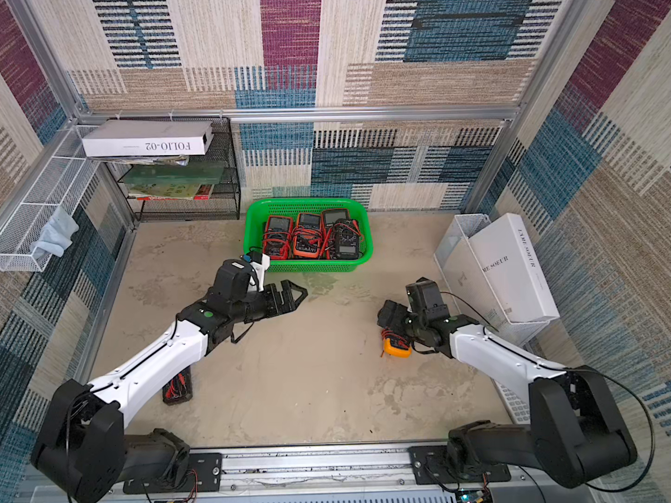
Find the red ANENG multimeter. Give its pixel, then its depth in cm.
(332, 216), 108.5 cm
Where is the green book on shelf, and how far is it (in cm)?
(156, 180), 96.4 cm
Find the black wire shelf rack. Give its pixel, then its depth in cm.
(227, 199), 103.4 cm
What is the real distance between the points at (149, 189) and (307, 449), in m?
0.799
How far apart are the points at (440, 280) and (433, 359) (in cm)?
24.9
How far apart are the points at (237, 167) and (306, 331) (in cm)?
54.3
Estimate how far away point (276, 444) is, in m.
0.795
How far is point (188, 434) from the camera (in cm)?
80.2
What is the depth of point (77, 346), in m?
0.953
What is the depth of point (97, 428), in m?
0.405
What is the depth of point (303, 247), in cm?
103.5
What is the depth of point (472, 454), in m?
0.638
